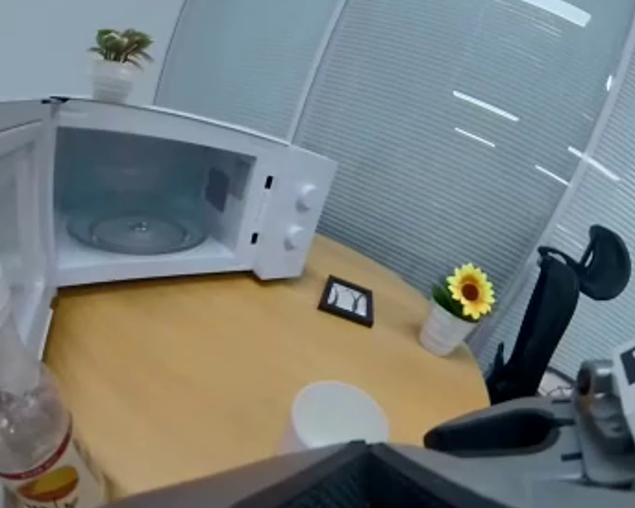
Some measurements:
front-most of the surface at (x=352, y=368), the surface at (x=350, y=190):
the surface at (x=352, y=368)
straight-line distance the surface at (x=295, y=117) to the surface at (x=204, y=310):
104.6 cm
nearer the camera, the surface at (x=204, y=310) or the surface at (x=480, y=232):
the surface at (x=204, y=310)
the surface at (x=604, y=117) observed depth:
65.0 cm
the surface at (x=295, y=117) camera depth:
121.5 cm
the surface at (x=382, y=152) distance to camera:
107.3 cm
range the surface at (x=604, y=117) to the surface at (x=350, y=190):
101.4 cm
